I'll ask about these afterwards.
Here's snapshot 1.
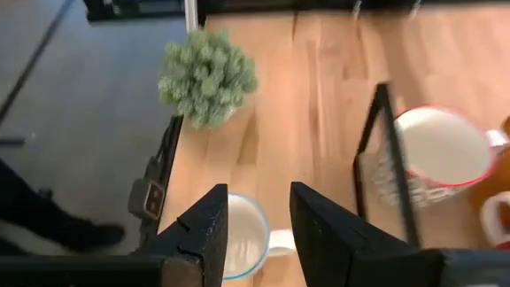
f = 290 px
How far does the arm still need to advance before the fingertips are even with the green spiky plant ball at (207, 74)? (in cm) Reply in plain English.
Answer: Along where the gripper points, the separation between its tips and the green spiky plant ball at (207, 74) is 29.1 centimetres.
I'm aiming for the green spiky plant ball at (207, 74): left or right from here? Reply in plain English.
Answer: Aligning the TCP with the green spiky plant ball at (207, 74) requires a shift to the left.
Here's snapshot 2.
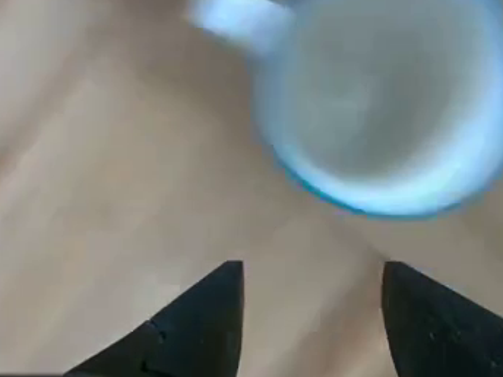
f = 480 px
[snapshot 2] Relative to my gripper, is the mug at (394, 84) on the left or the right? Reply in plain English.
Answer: To reach the mug at (394, 84), the hand has to go right.
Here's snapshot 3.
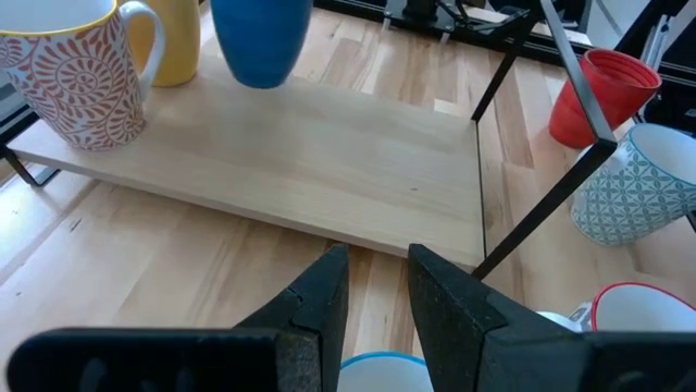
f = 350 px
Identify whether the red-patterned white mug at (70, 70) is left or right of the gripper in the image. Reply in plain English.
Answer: In the photo, the red-patterned white mug at (70, 70) is found to the left of the gripper.
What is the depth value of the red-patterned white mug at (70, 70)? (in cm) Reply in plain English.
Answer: The z-distance from the camera to the red-patterned white mug at (70, 70) is 23.2 centimetres.
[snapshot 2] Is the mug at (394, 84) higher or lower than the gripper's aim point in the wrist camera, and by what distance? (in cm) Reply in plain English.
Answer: The gripper-frame vertical offset from the gripper line to the mug at (394, 84) comes out to 3.9 centimetres up.
